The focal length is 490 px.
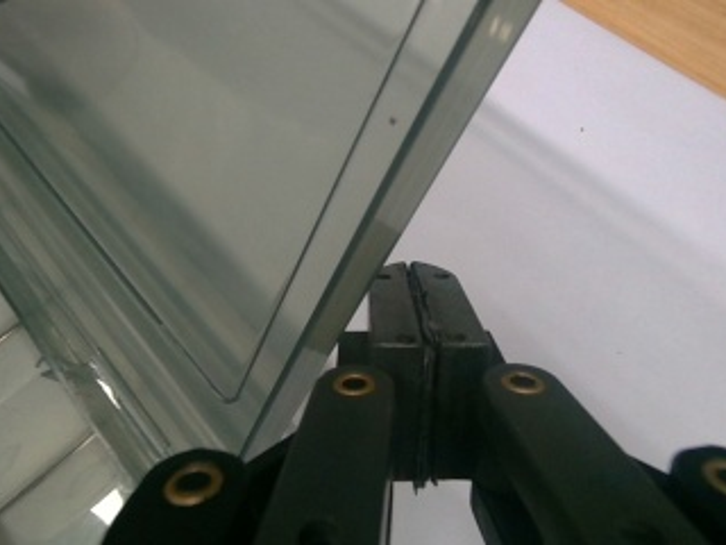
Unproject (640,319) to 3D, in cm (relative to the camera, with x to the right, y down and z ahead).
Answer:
(8.7, 1.5, 15.4)

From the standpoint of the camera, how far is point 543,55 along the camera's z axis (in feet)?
0.660

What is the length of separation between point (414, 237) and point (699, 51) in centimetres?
16.9

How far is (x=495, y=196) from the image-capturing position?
175mm

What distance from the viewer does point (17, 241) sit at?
111mm

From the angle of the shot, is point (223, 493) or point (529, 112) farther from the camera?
point (529, 112)

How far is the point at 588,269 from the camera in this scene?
16.1 centimetres

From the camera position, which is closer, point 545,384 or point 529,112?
point 545,384

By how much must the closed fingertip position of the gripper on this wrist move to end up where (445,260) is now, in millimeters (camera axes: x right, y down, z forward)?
(19, -11, 54)

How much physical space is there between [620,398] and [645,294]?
0.036 metres

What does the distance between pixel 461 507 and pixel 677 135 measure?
6.04 inches

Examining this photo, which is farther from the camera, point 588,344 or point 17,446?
point 588,344

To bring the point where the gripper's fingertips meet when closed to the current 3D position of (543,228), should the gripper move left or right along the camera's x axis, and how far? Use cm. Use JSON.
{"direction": "right", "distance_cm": 5.3}

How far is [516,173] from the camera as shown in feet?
0.585

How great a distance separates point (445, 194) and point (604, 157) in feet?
0.198

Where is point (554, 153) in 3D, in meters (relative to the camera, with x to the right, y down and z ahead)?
(0.071, -0.044, 0.181)

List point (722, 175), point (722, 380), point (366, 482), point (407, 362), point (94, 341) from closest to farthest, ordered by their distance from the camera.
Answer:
point (366, 482), point (407, 362), point (94, 341), point (722, 380), point (722, 175)

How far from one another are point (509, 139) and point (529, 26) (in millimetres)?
62

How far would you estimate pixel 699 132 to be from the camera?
181 millimetres

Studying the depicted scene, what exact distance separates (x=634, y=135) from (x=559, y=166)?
0.106ft

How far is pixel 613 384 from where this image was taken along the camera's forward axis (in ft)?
0.479

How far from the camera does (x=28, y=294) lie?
0.117 meters

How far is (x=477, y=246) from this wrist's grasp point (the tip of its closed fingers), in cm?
6.4

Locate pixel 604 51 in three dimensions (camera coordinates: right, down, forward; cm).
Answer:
(9.9, -9.0, 20.0)

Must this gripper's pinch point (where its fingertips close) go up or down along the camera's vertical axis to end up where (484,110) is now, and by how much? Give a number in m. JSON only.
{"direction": "up", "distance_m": 0.069}

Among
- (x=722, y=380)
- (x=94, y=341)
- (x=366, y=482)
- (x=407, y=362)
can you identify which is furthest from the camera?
(x=722, y=380)

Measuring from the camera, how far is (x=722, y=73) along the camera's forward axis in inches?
8.45
